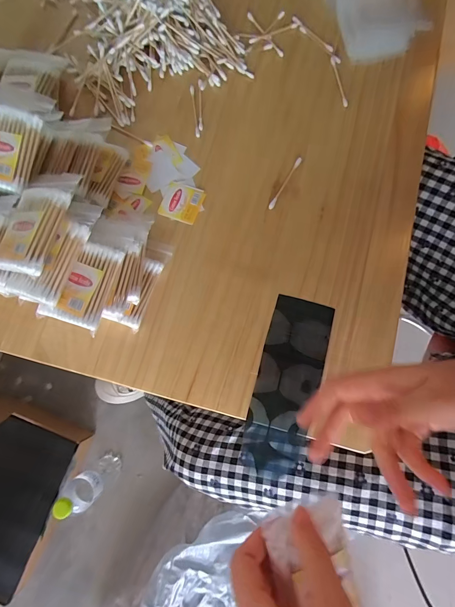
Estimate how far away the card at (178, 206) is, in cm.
33.7
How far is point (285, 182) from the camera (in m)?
0.34
